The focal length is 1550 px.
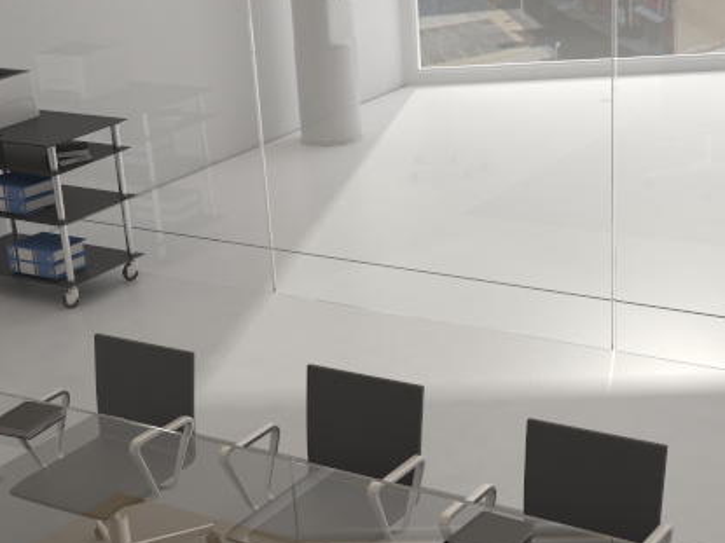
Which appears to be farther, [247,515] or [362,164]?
[362,164]

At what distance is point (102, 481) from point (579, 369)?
115 inches

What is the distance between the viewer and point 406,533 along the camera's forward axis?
12.9 feet

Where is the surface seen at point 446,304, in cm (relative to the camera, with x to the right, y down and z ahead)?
(40, 16, 732)

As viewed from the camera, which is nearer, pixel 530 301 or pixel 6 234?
pixel 530 301

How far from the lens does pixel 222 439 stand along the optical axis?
628cm

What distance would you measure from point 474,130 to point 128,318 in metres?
2.01

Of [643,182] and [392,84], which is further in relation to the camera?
[392,84]

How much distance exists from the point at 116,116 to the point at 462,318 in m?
2.18

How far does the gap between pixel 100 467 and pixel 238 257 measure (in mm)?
3581

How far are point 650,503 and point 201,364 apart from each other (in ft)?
10.7

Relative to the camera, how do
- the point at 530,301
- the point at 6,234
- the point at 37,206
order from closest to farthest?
the point at 530,301, the point at 37,206, the point at 6,234

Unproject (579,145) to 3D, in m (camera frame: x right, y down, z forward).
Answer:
(0.92, -0.53, 6.67)

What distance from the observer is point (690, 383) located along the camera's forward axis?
256 inches

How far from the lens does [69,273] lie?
782 cm

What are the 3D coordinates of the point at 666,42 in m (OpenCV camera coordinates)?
(1.22, -0.91, 6.31)

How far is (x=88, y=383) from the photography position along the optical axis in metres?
6.93

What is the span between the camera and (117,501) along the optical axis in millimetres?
4220

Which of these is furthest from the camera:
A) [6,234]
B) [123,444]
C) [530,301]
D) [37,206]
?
[6,234]

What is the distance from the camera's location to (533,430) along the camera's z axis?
14.3 feet

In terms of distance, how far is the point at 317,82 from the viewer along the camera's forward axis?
289 inches

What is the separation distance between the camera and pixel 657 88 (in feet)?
21.0

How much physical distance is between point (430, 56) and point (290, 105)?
0.84 meters
